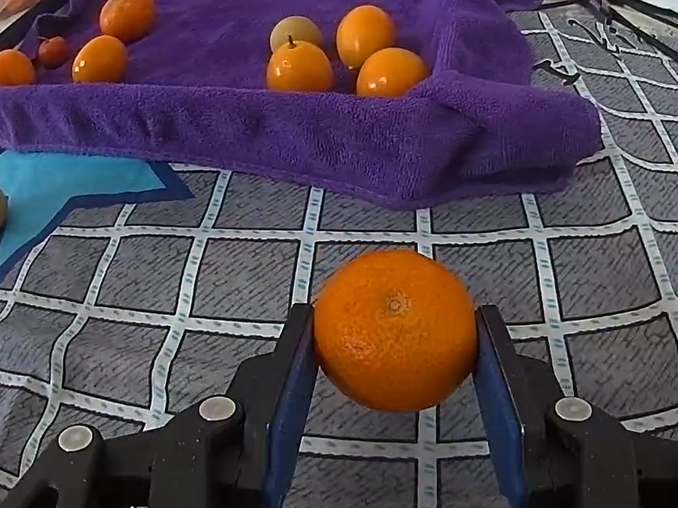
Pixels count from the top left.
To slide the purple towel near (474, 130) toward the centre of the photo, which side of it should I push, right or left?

right

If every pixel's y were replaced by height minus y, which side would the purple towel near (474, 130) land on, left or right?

right

